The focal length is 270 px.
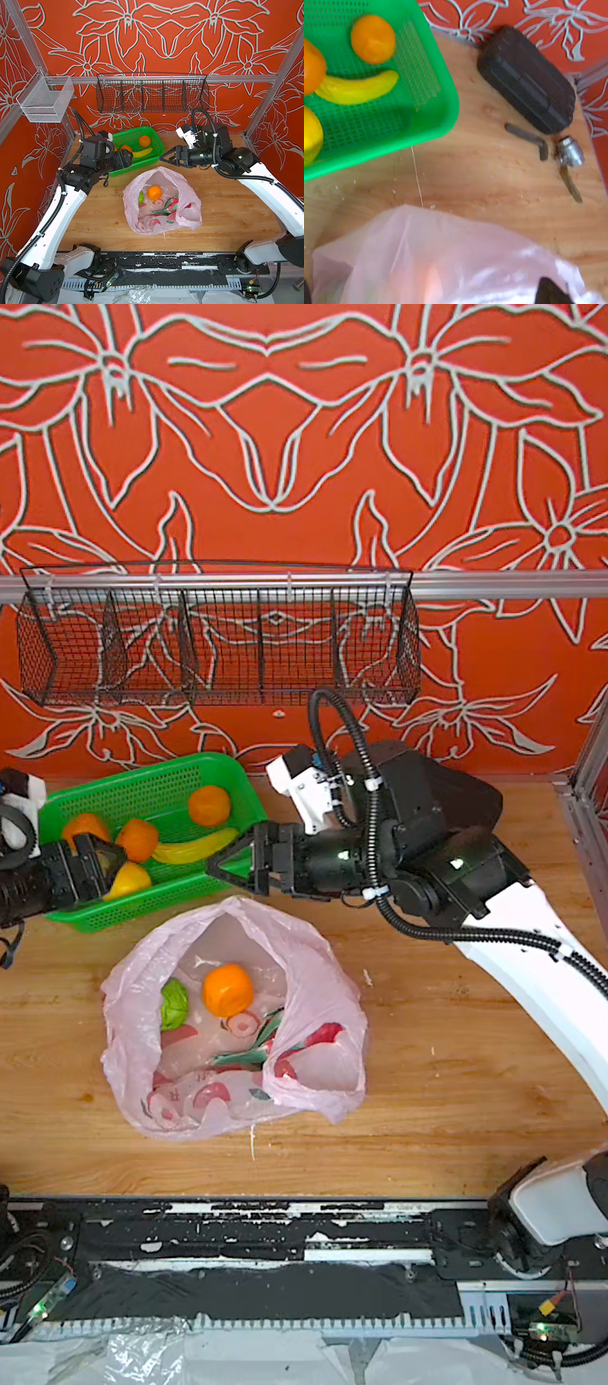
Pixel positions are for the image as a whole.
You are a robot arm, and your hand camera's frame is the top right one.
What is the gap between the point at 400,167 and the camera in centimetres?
43.8

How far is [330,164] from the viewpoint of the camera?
0.278 metres

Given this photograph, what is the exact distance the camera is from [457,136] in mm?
528

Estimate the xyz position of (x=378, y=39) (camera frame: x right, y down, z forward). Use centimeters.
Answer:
(-12.8, -17.3, 41.8)

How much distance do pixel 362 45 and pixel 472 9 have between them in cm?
28.4

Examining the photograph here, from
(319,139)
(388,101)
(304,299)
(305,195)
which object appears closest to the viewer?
(304,299)

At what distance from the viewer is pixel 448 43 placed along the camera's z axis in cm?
59.5

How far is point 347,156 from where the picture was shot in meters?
0.292

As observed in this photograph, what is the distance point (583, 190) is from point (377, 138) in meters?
0.527

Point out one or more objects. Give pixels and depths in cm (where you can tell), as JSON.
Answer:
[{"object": "plastic bag", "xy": [424, 252]}, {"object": "banana", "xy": [358, 88], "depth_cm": 39.4}]

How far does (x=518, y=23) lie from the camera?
651 mm

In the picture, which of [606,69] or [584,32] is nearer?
[584,32]

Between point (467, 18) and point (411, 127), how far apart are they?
0.300 m

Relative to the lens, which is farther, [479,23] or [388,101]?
[479,23]

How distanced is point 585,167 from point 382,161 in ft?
1.803

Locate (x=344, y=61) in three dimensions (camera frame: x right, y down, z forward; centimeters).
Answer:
(-19.1, -14.4, 42.8)

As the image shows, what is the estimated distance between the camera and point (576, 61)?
32.88 inches

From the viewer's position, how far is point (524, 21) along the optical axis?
25.36 inches
